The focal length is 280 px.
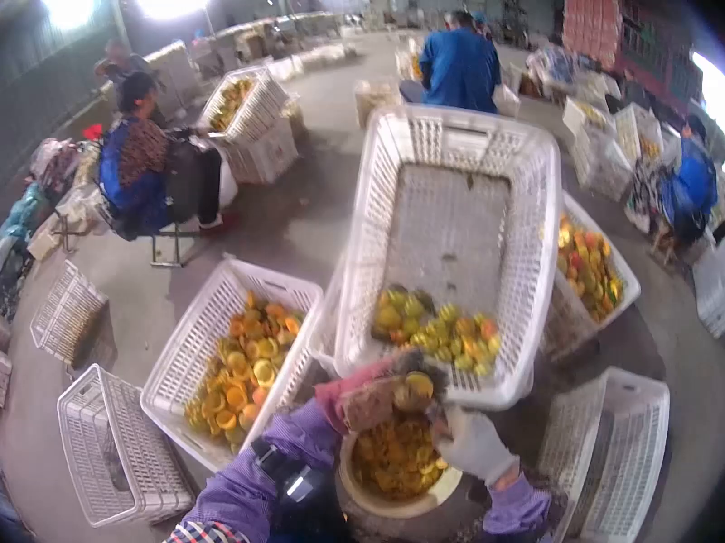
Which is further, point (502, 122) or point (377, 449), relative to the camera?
point (377, 449)

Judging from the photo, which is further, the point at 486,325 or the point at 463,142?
the point at 486,325

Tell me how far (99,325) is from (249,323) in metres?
1.086

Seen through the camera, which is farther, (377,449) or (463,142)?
(377,449)

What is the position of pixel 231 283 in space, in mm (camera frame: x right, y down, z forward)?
(-405, 38, 795)

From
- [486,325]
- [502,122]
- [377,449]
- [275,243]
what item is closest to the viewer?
[502,122]

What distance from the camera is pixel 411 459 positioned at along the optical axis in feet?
1.768

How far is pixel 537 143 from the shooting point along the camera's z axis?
40.5cm

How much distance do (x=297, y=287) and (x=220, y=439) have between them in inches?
19.71

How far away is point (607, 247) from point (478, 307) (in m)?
0.567

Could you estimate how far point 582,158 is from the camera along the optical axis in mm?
1285

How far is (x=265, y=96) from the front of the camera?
126.7 cm

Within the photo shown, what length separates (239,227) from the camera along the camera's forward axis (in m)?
1.280

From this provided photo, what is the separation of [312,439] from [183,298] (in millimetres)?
991

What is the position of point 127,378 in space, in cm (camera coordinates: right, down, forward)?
(-98.0, 44.9, 78.9)

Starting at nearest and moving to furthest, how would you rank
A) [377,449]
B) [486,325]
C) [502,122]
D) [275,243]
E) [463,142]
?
[502,122] → [463,142] → [377,449] → [486,325] → [275,243]

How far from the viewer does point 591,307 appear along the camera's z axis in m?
0.631

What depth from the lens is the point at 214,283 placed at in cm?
72.7

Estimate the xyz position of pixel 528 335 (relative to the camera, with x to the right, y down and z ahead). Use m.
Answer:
(0.301, 0.113, 0.427)

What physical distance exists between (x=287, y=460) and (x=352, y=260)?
0.331 meters

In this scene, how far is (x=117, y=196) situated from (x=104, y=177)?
11.5cm

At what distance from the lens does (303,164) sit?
1514 millimetres

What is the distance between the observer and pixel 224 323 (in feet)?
2.622
